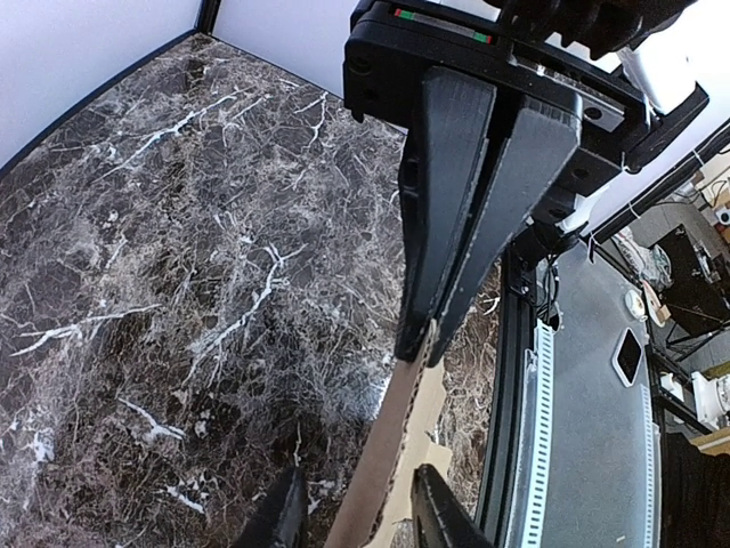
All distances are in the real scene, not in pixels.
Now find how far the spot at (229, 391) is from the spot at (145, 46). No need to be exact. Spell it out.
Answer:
sixty centimetres
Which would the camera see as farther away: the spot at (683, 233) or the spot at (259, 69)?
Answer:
the spot at (683, 233)
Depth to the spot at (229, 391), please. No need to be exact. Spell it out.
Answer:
thirty-six centimetres
